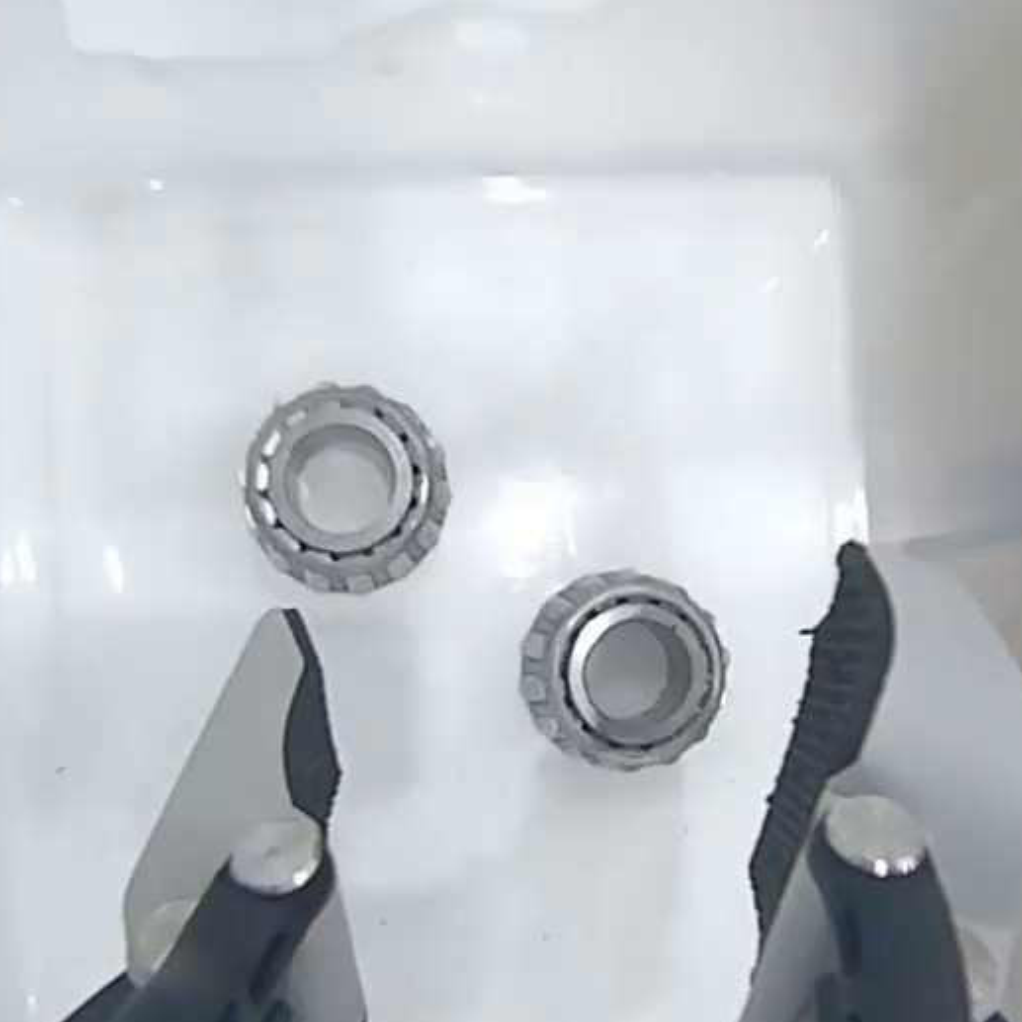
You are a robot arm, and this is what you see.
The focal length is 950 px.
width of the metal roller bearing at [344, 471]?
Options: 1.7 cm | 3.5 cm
3.5 cm
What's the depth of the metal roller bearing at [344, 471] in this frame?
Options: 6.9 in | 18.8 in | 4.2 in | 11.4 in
6.9 in
